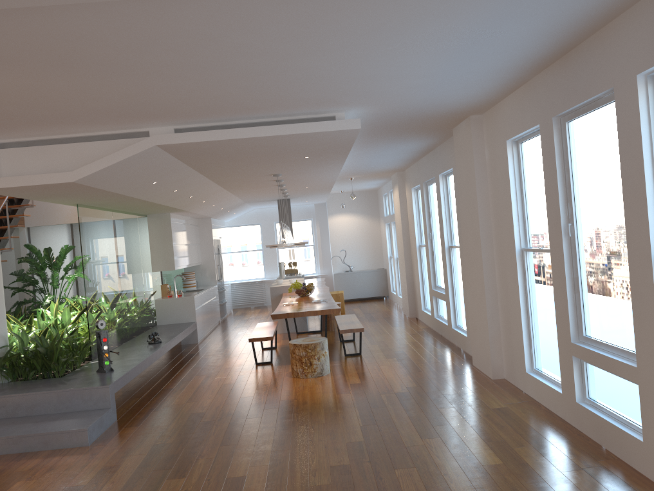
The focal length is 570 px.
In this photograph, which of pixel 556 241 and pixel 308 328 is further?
pixel 308 328

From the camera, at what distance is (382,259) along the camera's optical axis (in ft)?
47.5

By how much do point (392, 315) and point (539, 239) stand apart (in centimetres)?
631

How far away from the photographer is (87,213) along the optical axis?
280 inches

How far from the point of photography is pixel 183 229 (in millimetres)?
10733

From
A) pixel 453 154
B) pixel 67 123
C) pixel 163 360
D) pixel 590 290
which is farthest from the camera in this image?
pixel 163 360

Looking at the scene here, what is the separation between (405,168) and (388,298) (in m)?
4.88

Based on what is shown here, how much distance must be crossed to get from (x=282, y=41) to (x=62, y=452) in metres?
3.81

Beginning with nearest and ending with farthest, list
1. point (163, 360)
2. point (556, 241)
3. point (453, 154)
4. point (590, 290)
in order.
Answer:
point (590, 290) < point (556, 241) < point (453, 154) < point (163, 360)

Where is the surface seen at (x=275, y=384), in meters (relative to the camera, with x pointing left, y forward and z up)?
(0.59, 6.45, -1.57)

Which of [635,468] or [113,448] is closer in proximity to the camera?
[635,468]

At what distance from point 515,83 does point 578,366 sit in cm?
227

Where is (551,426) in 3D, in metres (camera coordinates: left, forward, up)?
(-1.72, 4.37, -1.39)

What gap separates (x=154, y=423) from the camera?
5.38m

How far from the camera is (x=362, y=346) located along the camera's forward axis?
324 inches

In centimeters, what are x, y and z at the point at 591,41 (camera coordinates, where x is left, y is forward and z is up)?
(-167, 359, 128)

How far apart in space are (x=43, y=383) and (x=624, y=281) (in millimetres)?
5381

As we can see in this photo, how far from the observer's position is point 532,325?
518 cm

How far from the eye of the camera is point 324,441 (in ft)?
14.8

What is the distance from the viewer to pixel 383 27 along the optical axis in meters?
3.12

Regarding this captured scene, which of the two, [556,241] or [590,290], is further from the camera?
[556,241]

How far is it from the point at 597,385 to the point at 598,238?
1.08 m

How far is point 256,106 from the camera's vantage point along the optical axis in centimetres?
465
